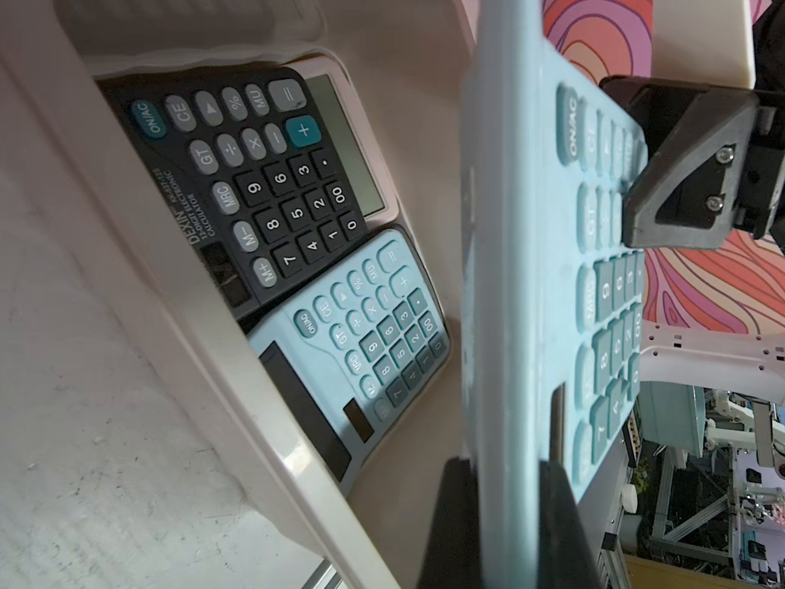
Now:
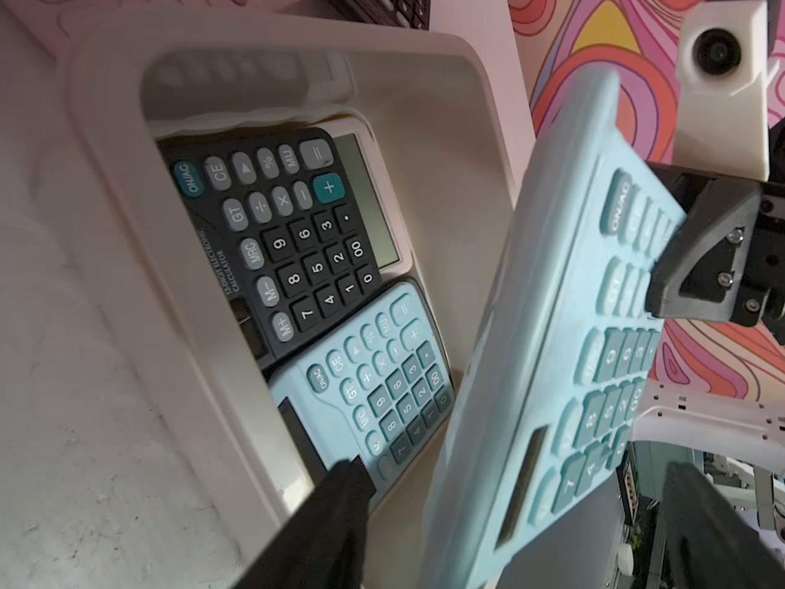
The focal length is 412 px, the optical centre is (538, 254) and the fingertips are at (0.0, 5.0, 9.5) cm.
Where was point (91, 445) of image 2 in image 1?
[82, 390]
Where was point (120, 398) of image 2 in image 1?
[105, 345]
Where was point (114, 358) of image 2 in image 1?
[94, 305]
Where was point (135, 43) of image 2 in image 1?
out of view
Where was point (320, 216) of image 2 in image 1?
[296, 161]
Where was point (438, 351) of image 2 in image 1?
[430, 298]
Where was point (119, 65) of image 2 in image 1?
out of view
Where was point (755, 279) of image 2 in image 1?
[743, 199]
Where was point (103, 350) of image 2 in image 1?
[81, 297]
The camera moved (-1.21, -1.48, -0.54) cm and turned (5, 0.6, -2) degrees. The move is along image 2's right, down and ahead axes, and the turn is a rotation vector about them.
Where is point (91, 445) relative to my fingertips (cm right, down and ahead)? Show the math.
Match in image 1: (82, 390)
Lens distortion: small
With the camera's turn undone = (82, 390) rotated by (-5, -0.6, 2) degrees = (52, 416)
Disparity in x = 52 - 91 = -39 px
Pixels from centre = 52 - 538 = -486 px
Depth = (focal length * move right - pixels from centre * move ahead) / disparity = (412 * (-1.21) - (-486) * (-0.54)) / (-39) = (-498.52 - 262.44) / (-39) = -760.96 / (-39) = 19.5 cm
Right of the camera ≈ -21.2 cm
Down from the camera ≈ 8.5 cm
From the fingertips = (right, down, depth) - fingertips = (-21.2, 8.5, 19.5) - (0.0, 5.0, 9.5) = (-21.2, 3.5, 10.0) cm
Would closing now pinch that exact spot? no
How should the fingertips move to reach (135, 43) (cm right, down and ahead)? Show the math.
Match in image 1: out of view, so can't triangulate
Depth ≈ 11.3 cm
Right of the camera ≈ -11.1 cm
Down from the camera ≈ -5.4 cm
From the fingertips = (right, down, depth) - fingertips = (-11.1, -5.4, 11.3) - (0.0, 5.0, 9.5) = (-11.1, -10.4, 1.8) cm
Would closing now pinch that exact spot? no
